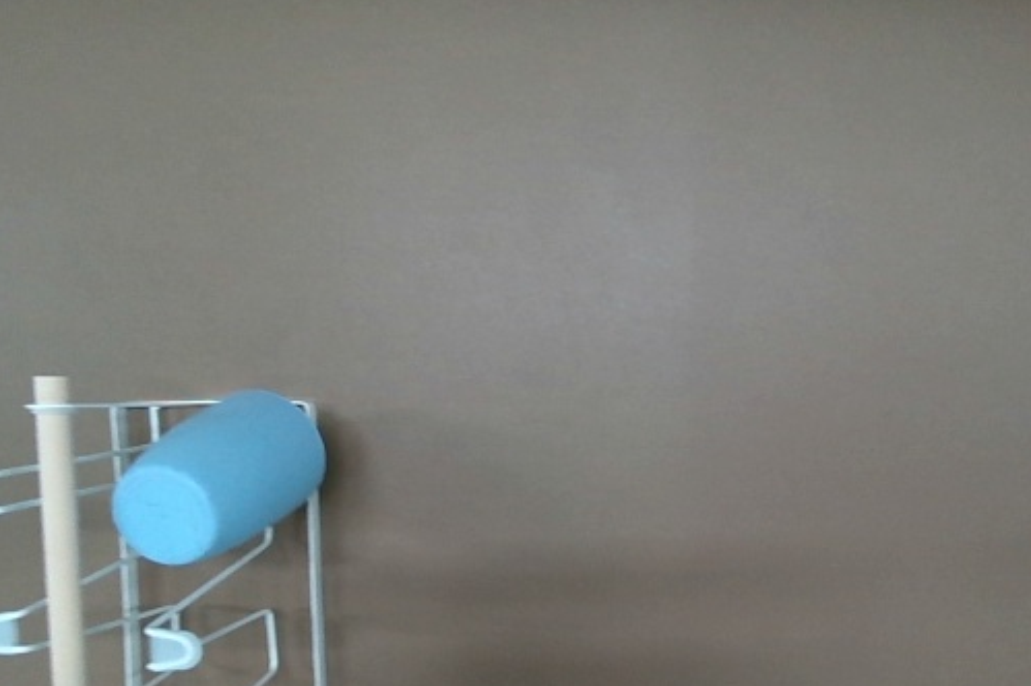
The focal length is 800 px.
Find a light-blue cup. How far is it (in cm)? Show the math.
Position in the image: (240, 463)
Opposite edges: (185, 422), (251, 537)
Span in the image = sqrt((251 - 185)**2 + (537 - 422)**2) = 133 px
Physical span ~ 6.9 cm
Depth = focal length * physical span / span in the image = 800 * 6.9 / 133 = 41.5 cm
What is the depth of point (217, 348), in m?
0.527
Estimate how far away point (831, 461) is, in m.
0.529
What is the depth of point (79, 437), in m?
0.533
